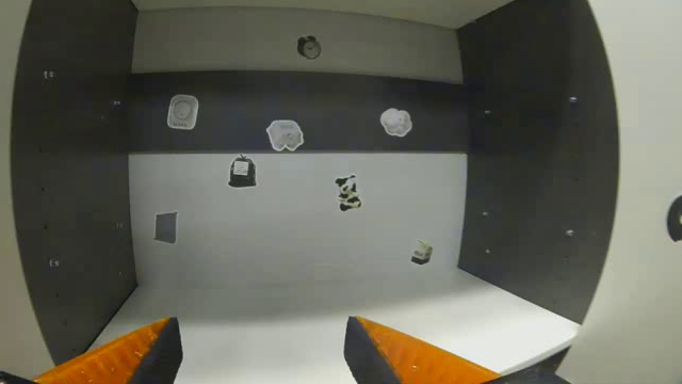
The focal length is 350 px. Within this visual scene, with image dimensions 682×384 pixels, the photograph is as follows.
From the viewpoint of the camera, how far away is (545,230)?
13.86 inches

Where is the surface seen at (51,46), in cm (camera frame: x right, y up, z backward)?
(-19.6, 11.8, -15.3)

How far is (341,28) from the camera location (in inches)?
16.57

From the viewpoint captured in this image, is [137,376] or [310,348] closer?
[137,376]

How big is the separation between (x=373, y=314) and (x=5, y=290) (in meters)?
0.36

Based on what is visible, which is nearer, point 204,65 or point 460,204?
point 204,65

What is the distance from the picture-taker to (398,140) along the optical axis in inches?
18.03

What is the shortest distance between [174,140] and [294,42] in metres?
0.21

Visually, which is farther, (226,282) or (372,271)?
(372,271)

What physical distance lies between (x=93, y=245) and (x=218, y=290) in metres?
0.20

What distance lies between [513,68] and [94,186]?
50.9cm

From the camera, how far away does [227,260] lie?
1.366 feet

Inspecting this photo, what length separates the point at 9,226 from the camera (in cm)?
11.3

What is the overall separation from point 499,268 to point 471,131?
0.22 metres

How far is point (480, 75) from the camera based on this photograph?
0.44m

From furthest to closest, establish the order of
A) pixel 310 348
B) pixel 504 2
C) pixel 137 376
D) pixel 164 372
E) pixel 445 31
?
pixel 445 31, pixel 504 2, pixel 310 348, pixel 164 372, pixel 137 376

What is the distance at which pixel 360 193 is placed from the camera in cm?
45.3

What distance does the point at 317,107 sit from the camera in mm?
422

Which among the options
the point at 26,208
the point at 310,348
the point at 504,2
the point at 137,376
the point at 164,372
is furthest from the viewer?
the point at 504,2

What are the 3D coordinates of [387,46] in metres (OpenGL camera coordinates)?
(0.075, 0.229, -0.441)

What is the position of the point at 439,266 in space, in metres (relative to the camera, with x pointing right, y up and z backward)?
(0.159, -0.130, -0.511)

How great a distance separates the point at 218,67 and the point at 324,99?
0.14m

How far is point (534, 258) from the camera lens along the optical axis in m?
0.37
